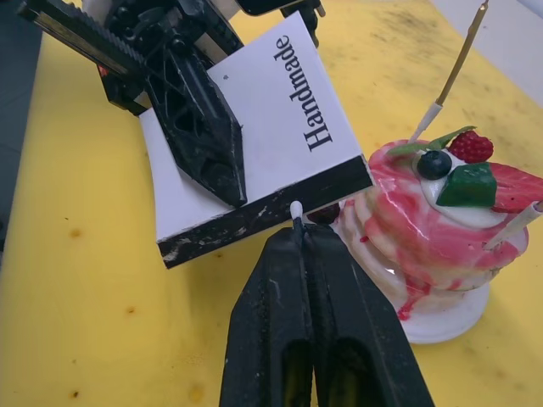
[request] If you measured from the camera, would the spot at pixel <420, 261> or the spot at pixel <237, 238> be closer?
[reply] spot at pixel <237, 238>
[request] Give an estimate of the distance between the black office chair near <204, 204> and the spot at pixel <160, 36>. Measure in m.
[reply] no black office chair in view
